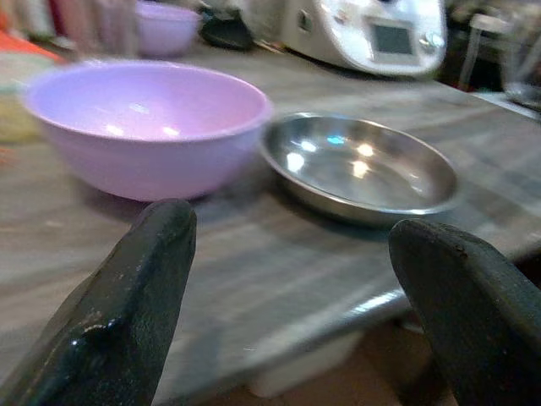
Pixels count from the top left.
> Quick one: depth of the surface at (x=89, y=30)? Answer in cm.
In camera coordinates, the surface at (x=89, y=30) has a depth of 33.8 cm.
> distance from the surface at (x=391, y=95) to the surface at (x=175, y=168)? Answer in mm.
Taking depth into account, the surface at (x=391, y=95) and the surface at (x=175, y=168) are 454 mm apart.
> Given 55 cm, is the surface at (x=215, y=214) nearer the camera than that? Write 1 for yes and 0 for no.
1
